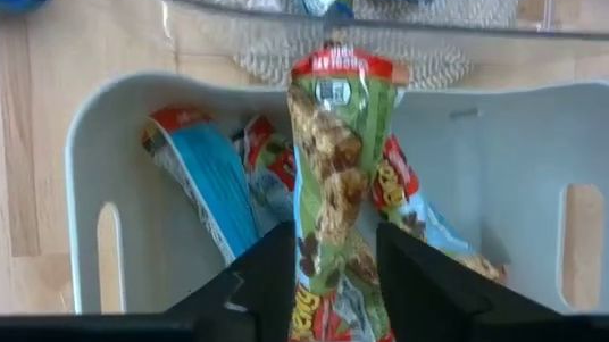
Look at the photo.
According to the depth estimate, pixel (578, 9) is 218 millimeters from the camera.
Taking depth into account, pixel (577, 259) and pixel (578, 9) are 154 millimeters apart.
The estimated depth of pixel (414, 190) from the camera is 174 millimeters.
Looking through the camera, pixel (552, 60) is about 217 millimeters away.
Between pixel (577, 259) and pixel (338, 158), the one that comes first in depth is pixel (338, 158).
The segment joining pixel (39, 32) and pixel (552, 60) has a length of 271 millimeters.
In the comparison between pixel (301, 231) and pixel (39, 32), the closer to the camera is pixel (301, 231).
